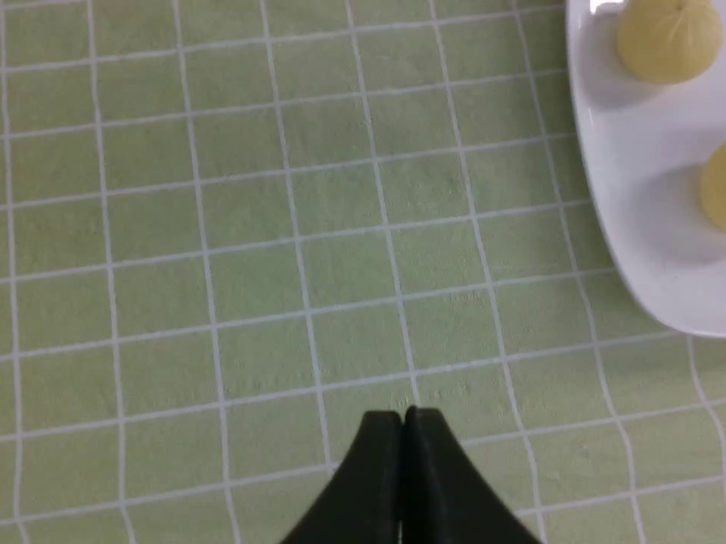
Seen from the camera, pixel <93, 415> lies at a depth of 336 mm.
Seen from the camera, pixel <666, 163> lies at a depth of 378 mm.
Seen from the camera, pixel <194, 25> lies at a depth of 395 mm.
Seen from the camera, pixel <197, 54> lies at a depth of 390 mm.
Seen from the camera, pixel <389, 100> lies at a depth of 387 mm.
